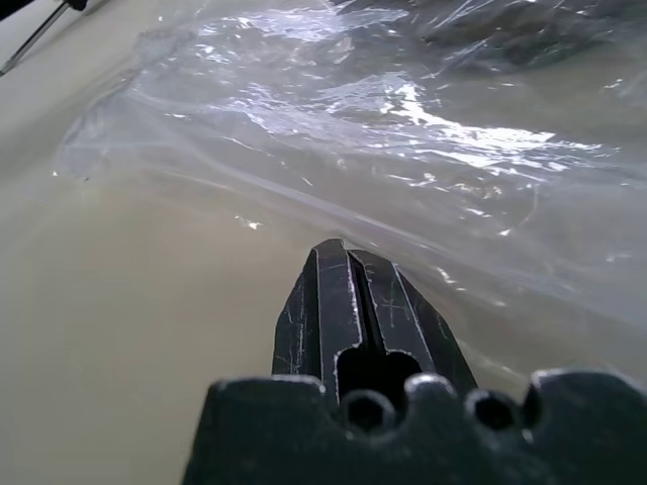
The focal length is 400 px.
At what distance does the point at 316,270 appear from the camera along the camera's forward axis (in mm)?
78

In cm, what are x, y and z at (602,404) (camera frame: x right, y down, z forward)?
(3.7, 2.1, 5.1)

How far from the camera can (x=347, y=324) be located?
0.214 ft

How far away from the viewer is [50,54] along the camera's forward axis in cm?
40.1

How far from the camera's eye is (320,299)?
0.071 m

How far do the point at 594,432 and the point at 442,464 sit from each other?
20 mm

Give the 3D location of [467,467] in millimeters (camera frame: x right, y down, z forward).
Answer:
(18, 26, 46)

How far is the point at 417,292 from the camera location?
7.4cm

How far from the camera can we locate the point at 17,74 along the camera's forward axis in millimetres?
403

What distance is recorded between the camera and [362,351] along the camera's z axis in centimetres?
6.2

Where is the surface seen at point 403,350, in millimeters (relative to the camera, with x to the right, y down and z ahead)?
(13, 17, 61)

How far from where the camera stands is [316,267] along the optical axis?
0.079m

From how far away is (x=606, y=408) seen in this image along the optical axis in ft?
0.167

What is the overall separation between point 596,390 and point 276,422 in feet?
0.143
